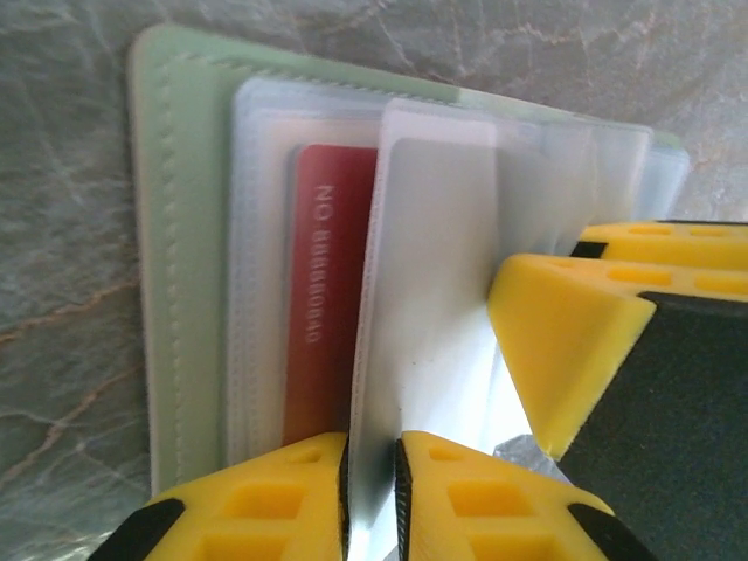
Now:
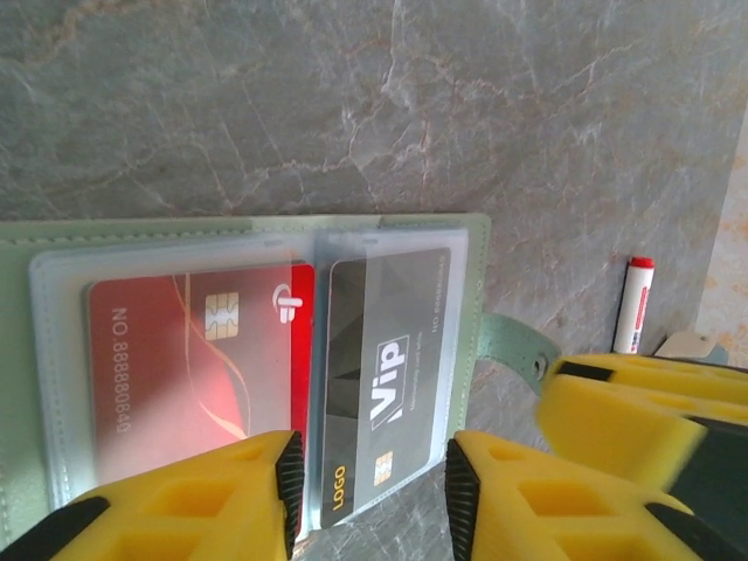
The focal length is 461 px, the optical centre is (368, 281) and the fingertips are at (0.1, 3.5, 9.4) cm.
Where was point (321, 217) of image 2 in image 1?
[536, 106]
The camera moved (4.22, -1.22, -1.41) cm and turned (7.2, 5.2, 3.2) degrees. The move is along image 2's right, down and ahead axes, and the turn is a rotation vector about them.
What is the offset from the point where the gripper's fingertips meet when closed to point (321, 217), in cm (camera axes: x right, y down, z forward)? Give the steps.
In image 1: (536, 106)
Lens distortion: small
Without the rotation = (536, 106) rotated by (-7.2, -5.2, -3.2) degrees = (477, 166)
Shift in x = 477 - 321 = 156 px
Pixels from centre = 477 - 368 = 109 px
Depth = (focal length * move right - pixels from centre * move ahead) / shift = (461 * 4.22 - 109 * (-1.41)) / 156 = (1945.42 - (-153.69)) / 156 = 2099.11 / 156 = 13.5 cm
Right of the camera = (x - centre x) * depth / focal length = (321 - 368) * 13.5 / 461 = -1.4 cm
Down from the camera = (y - centre y) * depth / focal length = (217 - 281) * 13.5 / 461 = -1.9 cm
From the fingertips = (right, down, depth) - fingertips = (-1.4, -1.9, 13.5) - (0.1, 3.5, 9.4) = (-1.5, -5.4, 4.1) cm
Between the fingers? no
